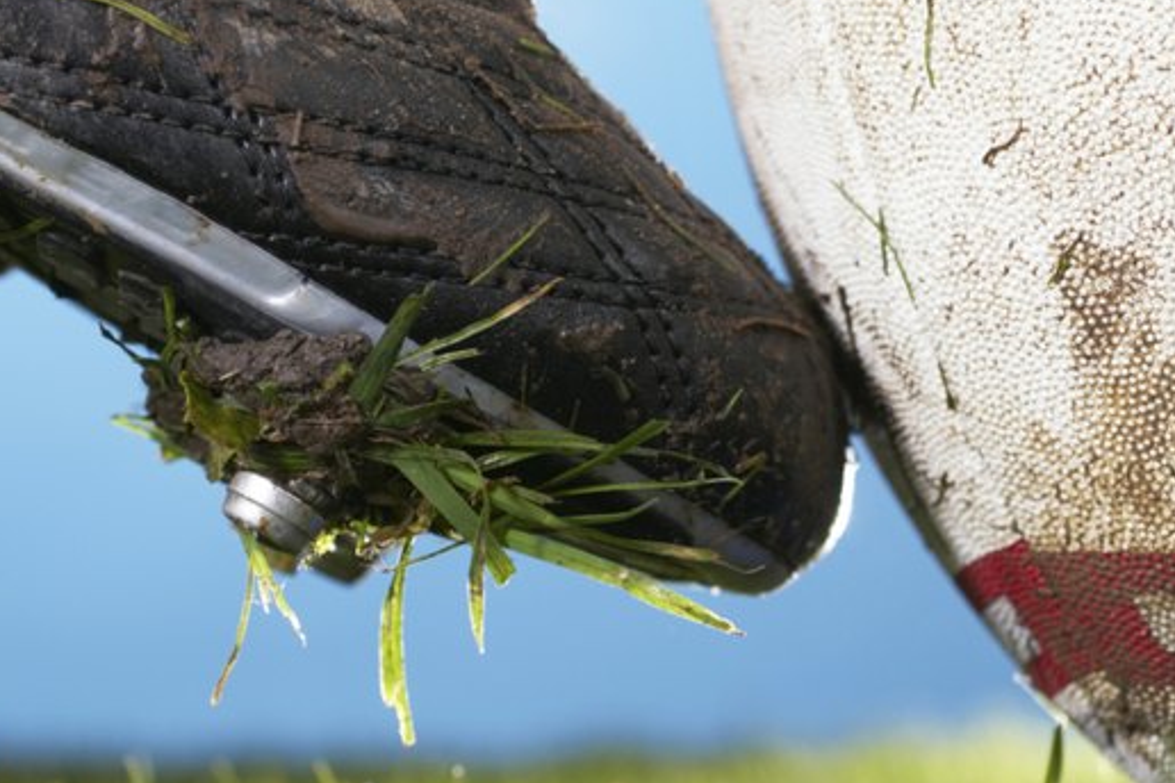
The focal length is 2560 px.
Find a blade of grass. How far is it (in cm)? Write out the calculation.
Pixel: (618, 579)
Endpoints: (506, 533), (741, 631)
Size in the image = sqrt((741 - 506)^2 + (631 - 533)^2) = 255 px
Actual size ≈ 3.1 cm
Distance = focal length * actual size / size in the image = 2560 * 3.1 / 255 = 31.1 cm
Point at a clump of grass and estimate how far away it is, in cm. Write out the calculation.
Pixel: (424, 476)
Endpoints: (151, 399), (711, 558)
Size in the image = sqrt((711 - 151)^2 + (558 - 399)^2) = 582 px
Actual size ≈ 6.9 cm
Distance = focal length * actual size / size in the image = 2560 * 6.9 / 582 = 30.4 cm
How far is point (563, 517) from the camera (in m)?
0.314
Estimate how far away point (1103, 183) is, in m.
0.302
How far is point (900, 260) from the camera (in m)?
0.325
